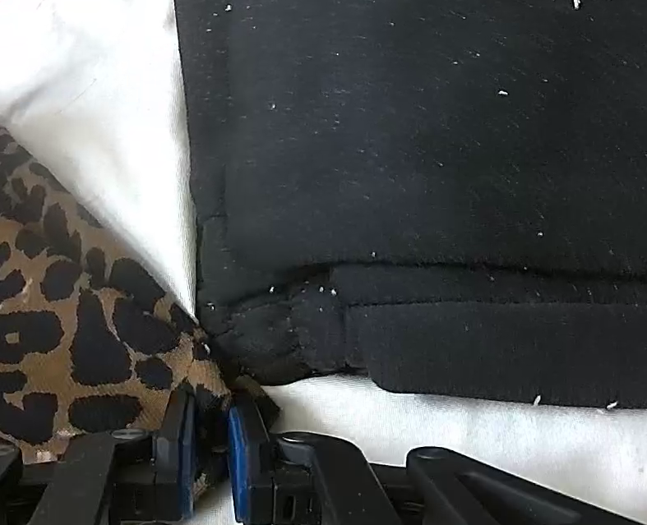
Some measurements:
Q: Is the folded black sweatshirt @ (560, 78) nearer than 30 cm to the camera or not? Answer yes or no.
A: Yes
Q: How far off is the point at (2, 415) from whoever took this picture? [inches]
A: 6.0 in
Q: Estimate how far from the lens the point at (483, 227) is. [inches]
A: 5.1 in
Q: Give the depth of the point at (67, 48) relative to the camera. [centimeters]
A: 25.6 cm
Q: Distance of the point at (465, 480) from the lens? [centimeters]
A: 8.4 cm
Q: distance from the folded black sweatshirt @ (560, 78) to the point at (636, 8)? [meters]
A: 0.033 m
